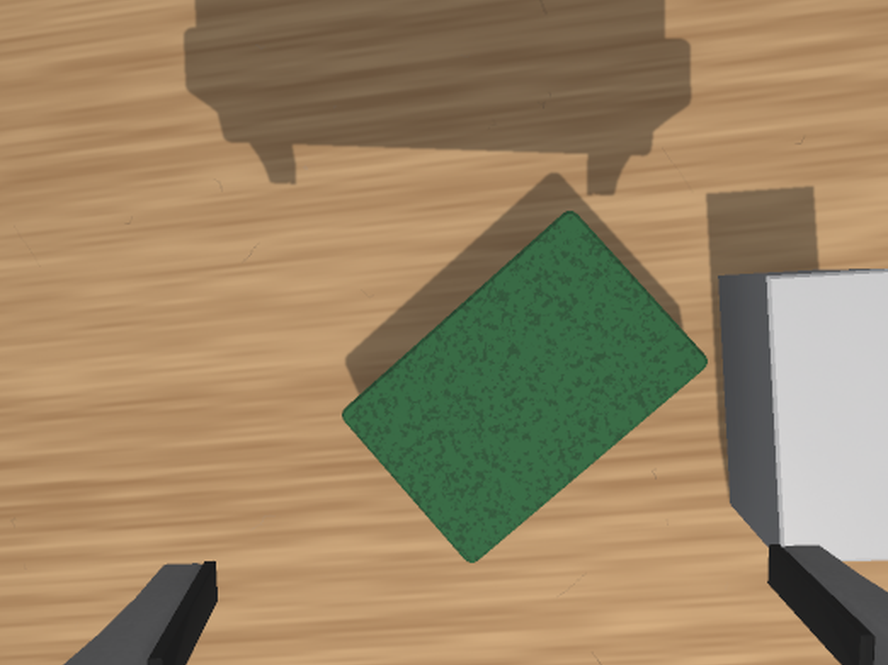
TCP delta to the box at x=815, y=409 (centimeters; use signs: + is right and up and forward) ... (9, 0, 8)
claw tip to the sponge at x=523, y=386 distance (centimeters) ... 11
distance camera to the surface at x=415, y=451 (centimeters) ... 23
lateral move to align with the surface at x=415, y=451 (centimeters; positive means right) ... -1
